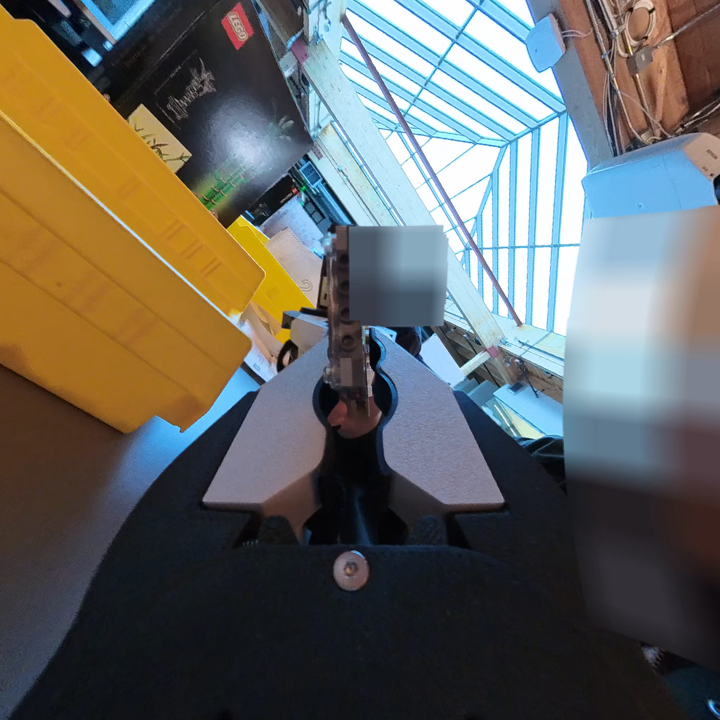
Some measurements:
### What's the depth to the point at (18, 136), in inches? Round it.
Roughly 4 in.

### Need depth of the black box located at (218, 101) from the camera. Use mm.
That's 332 mm.

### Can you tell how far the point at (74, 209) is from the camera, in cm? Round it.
Close to 12 cm.

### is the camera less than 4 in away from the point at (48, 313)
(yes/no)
no

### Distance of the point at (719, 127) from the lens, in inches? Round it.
Around 72 in.

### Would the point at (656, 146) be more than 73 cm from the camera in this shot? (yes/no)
yes

